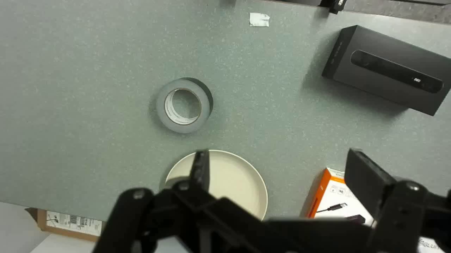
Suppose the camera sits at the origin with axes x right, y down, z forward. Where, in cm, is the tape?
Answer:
(-9.3, -0.5, 56.6)
